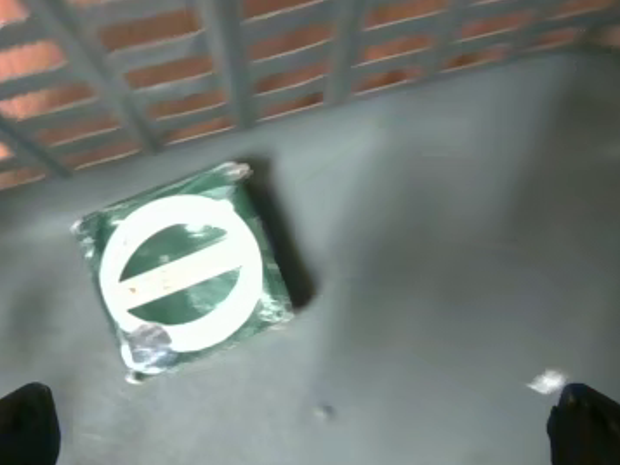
Q: Give the depth of the spot at pixel (336, 134) relative to the camera. Report lengths in cm. Number only.
A: 23.2
Q: Camera-to-spot at pixel (172, 157) range? Report lengths in cm. Number only.
A: 22.1
Q: I'd like to know the distance between the spot at pixel (172, 157) and the spot at pixel (558, 6). Report lengths in cm. Number only.
A: 15.1
Q: Give the depth of the spot at pixel (612, 72) relative to the camera. Report lengths in cm. Number only.
A: 24.0
Q: I want to know how far the spot at pixel (355, 200) is from the camera. Report lengths in cm. Number only.
A: 23.2
Q: Is the spot at pixel (558, 6) or the spot at pixel (504, 224) the nearer one?
A: spot at pixel (558, 6)
Q: For this image, determine the depth of the spot at pixel (184, 111). Report lengths in cm. Number only.
A: 19.1
